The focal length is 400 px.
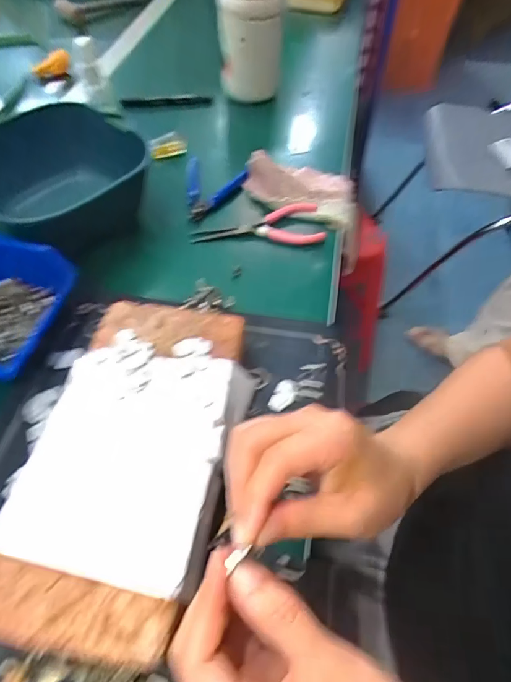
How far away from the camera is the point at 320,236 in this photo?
44.9cm

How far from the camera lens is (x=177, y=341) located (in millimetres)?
306

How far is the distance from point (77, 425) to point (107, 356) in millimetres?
53

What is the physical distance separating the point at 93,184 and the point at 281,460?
1.388ft

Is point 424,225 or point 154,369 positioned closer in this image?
point 154,369

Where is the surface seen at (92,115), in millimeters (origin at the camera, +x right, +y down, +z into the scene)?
(-176, -244, 434)

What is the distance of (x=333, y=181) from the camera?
0.514m

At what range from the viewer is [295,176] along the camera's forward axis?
1.669 feet

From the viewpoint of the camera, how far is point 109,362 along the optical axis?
29.5 centimetres

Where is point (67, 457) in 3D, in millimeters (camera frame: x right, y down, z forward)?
(-123, 76, 264)

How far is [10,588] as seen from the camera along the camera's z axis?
0.717 feet

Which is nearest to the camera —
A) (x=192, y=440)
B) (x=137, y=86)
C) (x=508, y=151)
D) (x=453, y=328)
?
(x=192, y=440)

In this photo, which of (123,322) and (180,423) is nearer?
(180,423)

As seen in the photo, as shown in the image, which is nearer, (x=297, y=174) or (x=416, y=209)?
(x=297, y=174)

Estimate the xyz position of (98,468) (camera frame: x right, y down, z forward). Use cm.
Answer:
(-10.2, 8.2, 26.0)

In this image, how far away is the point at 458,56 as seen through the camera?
2.161m

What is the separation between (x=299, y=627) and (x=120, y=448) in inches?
6.05

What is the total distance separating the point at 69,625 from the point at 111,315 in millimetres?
205

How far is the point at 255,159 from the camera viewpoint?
47.1 cm

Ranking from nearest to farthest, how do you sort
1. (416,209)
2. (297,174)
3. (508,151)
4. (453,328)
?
(297,174)
(508,151)
(453,328)
(416,209)

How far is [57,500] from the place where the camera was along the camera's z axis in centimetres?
24.7

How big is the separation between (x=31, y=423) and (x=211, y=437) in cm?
15.4

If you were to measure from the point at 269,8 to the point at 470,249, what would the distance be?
0.860 m
